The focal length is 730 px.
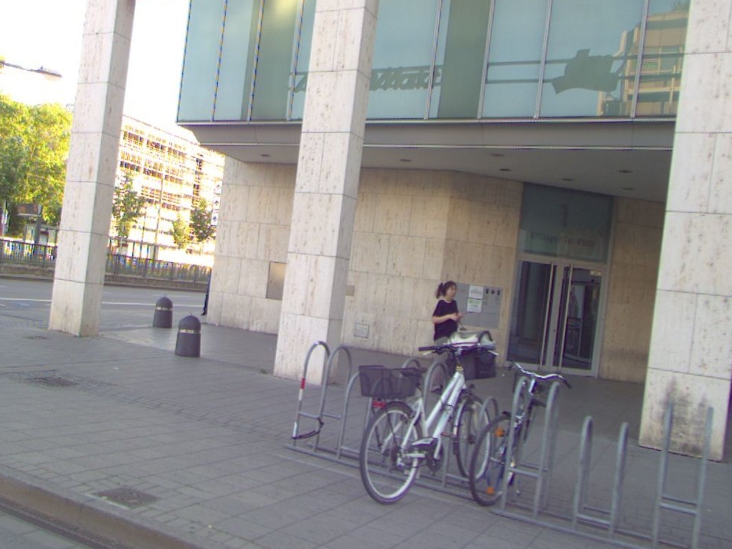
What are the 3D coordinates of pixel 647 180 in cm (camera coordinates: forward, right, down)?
(1568, 555, -181)

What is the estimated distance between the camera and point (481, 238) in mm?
17111

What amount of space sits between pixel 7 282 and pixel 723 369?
2551 cm

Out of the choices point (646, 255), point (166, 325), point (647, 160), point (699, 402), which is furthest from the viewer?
point (646, 255)

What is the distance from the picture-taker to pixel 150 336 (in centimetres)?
1484

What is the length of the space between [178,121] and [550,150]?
8.15 metres

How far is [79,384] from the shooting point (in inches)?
347

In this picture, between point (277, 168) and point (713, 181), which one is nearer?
point (713, 181)

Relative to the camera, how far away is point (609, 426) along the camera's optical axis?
1080 cm

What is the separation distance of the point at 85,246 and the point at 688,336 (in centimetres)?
982

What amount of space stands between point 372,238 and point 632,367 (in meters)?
6.77

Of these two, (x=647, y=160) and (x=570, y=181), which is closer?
(x=647, y=160)

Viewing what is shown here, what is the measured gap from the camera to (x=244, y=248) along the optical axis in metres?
18.5

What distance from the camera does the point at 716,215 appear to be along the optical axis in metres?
9.16

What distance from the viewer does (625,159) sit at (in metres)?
13.9

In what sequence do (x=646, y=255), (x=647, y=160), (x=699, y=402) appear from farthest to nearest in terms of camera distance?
(x=646, y=255), (x=647, y=160), (x=699, y=402)

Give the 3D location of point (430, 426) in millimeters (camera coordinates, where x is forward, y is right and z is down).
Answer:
(5647, 472, 1112)

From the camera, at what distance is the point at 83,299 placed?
42.7ft

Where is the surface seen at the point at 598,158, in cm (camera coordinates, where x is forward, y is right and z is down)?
(1403, 412, -202)

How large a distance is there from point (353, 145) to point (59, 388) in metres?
5.50

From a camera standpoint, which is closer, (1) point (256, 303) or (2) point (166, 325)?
(2) point (166, 325)

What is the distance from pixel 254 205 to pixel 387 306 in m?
4.30

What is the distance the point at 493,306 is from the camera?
1721 cm
